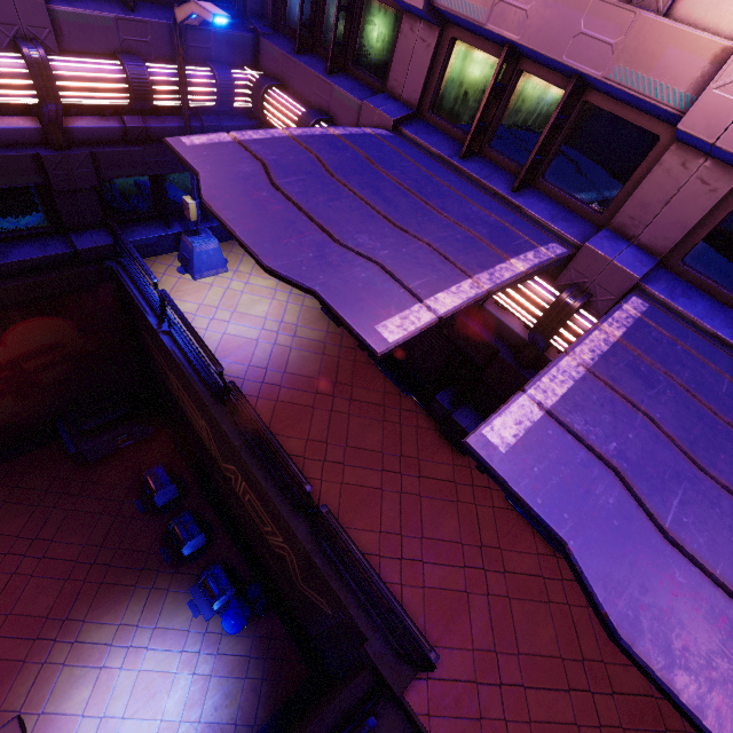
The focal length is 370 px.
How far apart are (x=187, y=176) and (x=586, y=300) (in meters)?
10.9

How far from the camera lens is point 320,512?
600 cm

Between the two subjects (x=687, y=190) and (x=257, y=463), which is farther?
(x=257, y=463)

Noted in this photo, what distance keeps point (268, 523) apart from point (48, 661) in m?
6.81

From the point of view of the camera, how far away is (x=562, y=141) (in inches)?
224

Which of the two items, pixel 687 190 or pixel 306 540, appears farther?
pixel 306 540

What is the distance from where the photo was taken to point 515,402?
10.2ft

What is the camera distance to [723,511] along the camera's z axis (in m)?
2.86

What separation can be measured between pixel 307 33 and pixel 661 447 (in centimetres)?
1070

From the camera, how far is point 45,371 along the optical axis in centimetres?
1080

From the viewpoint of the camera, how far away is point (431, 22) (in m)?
6.11

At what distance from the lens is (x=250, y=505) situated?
29.4ft

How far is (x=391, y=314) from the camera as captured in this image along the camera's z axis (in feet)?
11.3

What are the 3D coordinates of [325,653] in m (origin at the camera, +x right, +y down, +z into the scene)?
(-1.02, 7.20, 9.20)

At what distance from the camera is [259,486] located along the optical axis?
7.33 metres

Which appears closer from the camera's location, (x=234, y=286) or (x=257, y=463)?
(x=257, y=463)

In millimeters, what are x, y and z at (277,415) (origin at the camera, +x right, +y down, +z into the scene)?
(-2062, 1131, 8516)

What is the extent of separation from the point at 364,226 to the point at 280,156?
1.75 m

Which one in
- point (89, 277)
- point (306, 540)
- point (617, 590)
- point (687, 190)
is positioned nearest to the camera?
point (617, 590)

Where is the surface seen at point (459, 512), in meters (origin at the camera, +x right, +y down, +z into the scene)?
(2.06, 3.22, 8.09)

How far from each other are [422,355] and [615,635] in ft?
25.5

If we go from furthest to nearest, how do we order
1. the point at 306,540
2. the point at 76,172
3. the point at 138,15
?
the point at 76,172
the point at 138,15
the point at 306,540

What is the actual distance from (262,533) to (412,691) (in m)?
4.77
